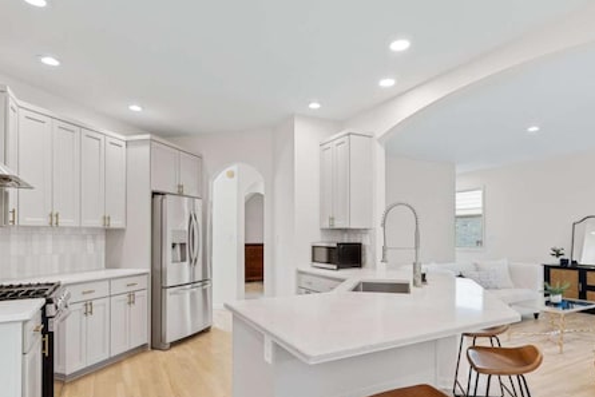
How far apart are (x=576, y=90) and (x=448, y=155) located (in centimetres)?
297

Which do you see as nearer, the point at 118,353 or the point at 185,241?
the point at 118,353

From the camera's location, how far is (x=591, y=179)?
247 inches

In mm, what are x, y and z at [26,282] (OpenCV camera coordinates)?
(-2266, 717, 3102)

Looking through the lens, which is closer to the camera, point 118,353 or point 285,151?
point 118,353

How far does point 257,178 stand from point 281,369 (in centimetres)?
520

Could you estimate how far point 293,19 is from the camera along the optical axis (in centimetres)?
260

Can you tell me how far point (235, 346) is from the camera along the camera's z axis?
1902mm

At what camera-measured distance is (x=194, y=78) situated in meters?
3.52

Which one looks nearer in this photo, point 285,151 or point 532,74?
point 532,74

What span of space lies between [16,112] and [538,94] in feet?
16.0

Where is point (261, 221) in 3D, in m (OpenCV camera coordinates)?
(-0.99, 0.67, 10.29)

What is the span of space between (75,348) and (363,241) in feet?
10.2

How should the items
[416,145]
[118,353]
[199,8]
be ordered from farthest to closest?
[416,145] → [118,353] → [199,8]

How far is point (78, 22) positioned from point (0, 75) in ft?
4.48

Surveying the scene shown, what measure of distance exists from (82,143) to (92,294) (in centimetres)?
152

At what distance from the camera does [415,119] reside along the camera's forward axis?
12.2 feet

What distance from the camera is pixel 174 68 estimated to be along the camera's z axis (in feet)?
10.9

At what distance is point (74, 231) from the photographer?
12.9ft

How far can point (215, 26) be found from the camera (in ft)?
8.83

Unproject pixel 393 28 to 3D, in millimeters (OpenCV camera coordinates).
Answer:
(682, -1177, 2680)

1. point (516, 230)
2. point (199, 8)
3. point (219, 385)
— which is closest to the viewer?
point (199, 8)

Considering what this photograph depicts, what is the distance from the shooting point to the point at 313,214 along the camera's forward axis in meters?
4.49
